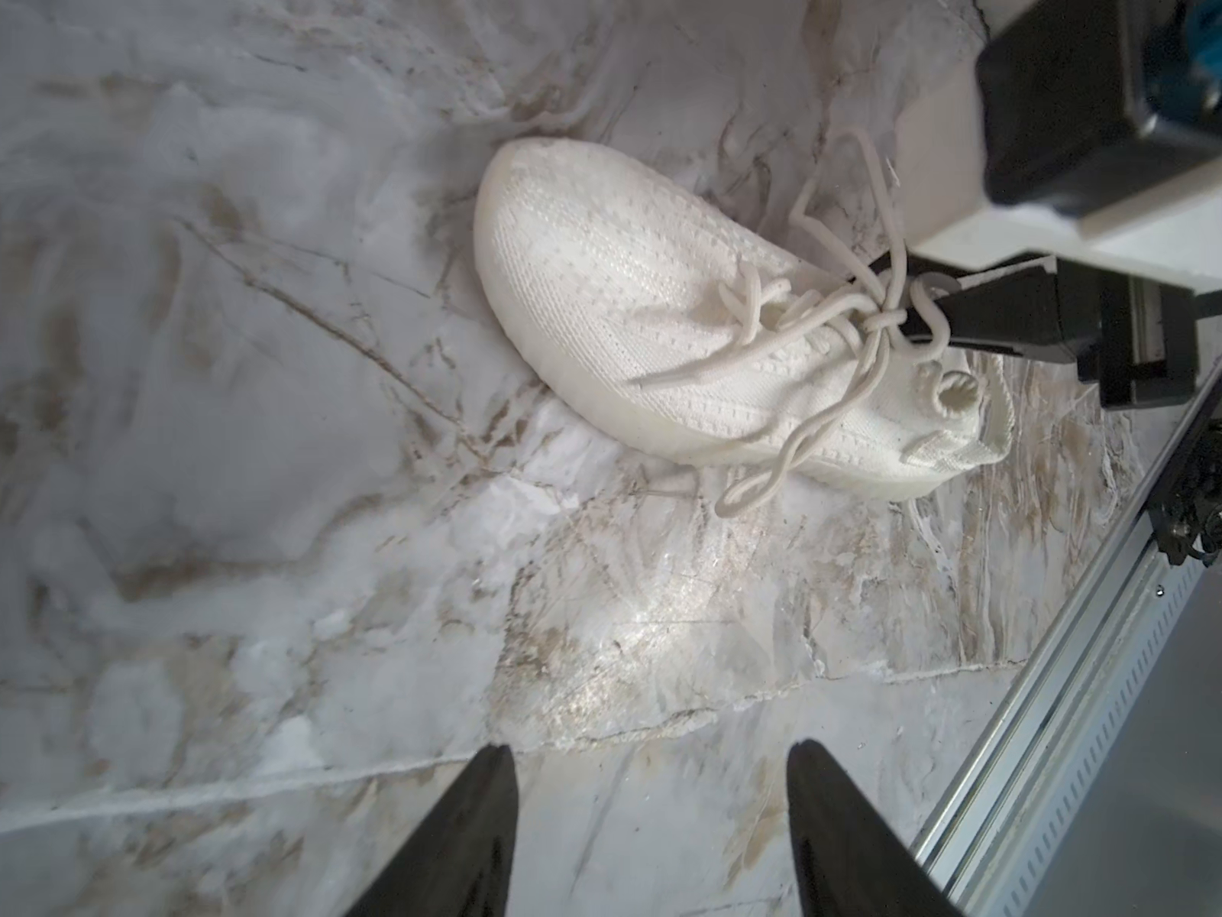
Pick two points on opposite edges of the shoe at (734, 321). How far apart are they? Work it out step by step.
Actual size ≈ 21.1 cm
Opposite edges: (520, 140), (931, 489)
Size in pixels = √((931 − 520)² + (489 − 140)²) = 539 px
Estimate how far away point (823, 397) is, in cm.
19.9
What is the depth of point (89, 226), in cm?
13.8
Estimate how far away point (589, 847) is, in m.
0.209
